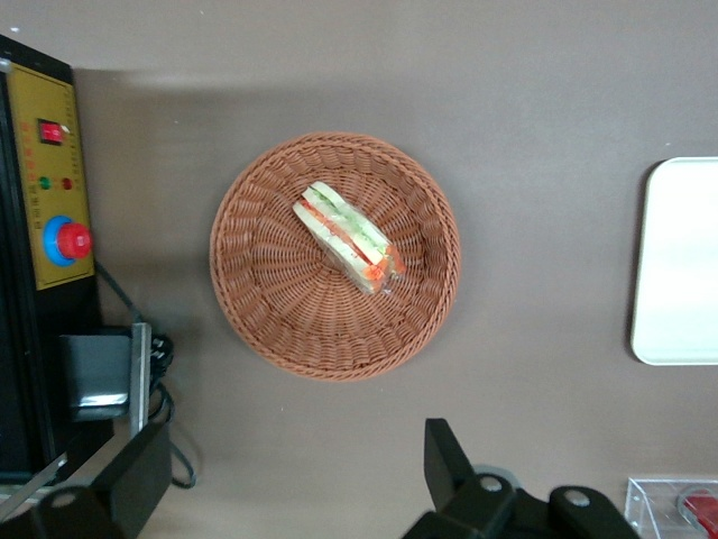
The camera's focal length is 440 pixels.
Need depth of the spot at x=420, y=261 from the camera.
Depth: 0.545 m.
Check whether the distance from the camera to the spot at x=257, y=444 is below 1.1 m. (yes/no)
yes
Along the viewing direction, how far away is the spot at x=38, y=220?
0.464 m from the camera.
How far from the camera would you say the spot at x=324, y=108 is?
The camera is 0.529 m from the spot at x=324, y=108.
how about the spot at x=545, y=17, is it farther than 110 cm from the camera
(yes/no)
no
